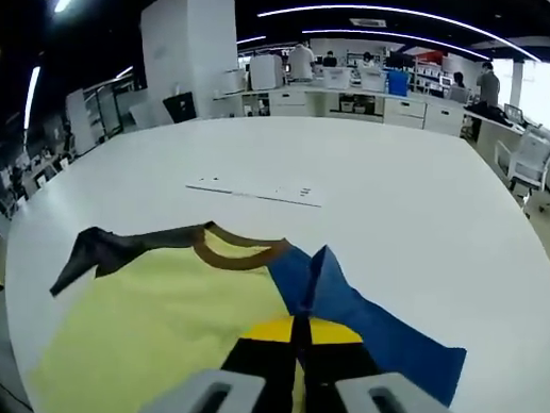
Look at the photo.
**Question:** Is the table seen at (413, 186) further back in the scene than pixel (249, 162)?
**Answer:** No

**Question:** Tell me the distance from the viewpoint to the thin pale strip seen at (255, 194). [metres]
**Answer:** 0.407m, roughly.

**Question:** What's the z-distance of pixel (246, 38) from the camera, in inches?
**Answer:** Estimated at 199.4in.

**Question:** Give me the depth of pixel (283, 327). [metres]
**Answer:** Somewhere near 0.092m.

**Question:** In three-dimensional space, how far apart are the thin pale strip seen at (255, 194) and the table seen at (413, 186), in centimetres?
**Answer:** ~30.3cm

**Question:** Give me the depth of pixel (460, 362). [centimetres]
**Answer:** Pixel (460, 362) sits about 10.9cm away.

